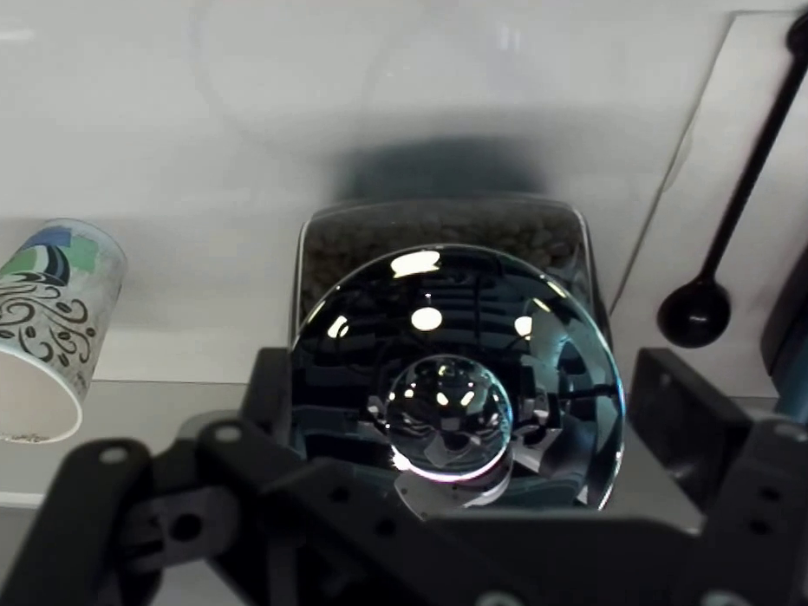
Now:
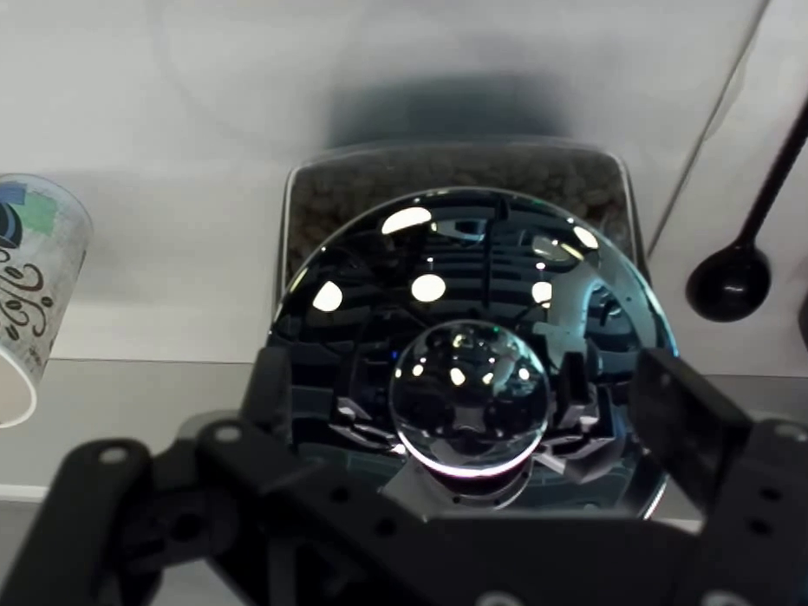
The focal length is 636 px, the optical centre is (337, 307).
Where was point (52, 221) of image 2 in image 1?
[94, 261]
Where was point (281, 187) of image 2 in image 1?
[295, 237]
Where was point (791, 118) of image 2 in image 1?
[736, 173]
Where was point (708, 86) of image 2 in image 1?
[663, 147]
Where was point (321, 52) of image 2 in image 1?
[329, 119]
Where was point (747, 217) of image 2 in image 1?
[707, 255]
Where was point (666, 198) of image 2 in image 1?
[634, 238]
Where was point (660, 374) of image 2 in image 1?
on the gripper
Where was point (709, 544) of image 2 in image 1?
on the gripper
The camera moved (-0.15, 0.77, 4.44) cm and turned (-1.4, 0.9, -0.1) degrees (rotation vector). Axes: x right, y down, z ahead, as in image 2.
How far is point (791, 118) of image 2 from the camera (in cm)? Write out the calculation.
Same point in image 1: (736, 173)
Lens distortion: small
Without the rotation = (736, 173) rotated by (1.4, -0.9, 0.1) degrees = (725, 159)
Shift in x = 725 − 791 = -66 px
Pixels from centre = 725 − 337 = 388 px
Depth = (focal length × move right − pixels from centre × move ahead) ÷ shift = (636 × (-0.15) − 388 × 4.44) ÷ (-66) = (-95.4 − 1722.72) ÷ (-66) = -1818.12 ÷ (-66) = 27.5 cm
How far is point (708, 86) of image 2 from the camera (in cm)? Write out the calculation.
Same point in image 1: (663, 147)
Lens distortion: small
Without the rotation = (663, 147) rotated by (1.4, -0.9, 0.1) degrees = (653, 132)
Shift in x = 653 − 708 = -55 px
Pixels from centre = 653 − 337 = 316 px
Depth = (focal length × move right − pixels from centre × move ahead) ÷ shift = (636 × (-0.15) − 316 × 4.44) ÷ (-55) = (-95.4 − 1403.04) ÷ (-55) = -1498.44 ÷ (-55) = 27.2 cm
